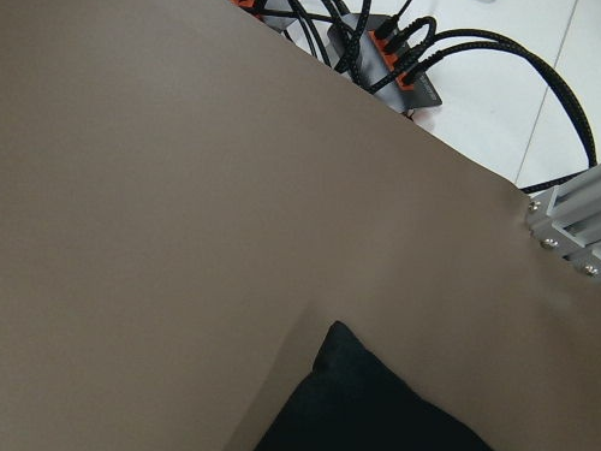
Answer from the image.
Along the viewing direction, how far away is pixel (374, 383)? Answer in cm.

approximately 29.7 centimetres

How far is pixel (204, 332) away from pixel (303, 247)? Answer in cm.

approximately 7.2 centimetres

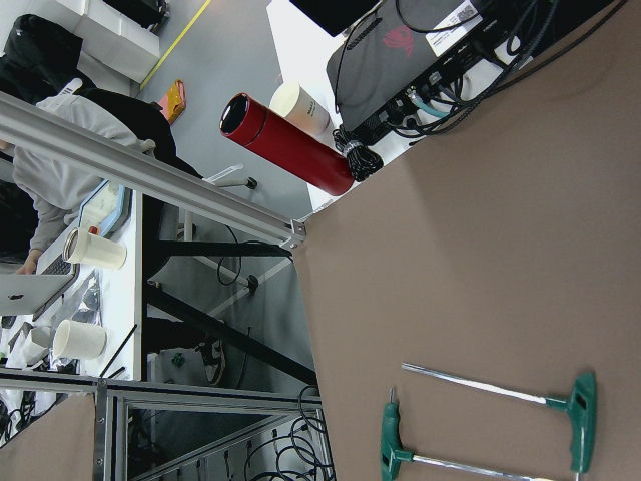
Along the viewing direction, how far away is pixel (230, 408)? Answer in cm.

approximately 122.0 centimetres

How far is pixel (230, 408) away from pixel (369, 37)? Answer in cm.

approximately 96.0 centimetres

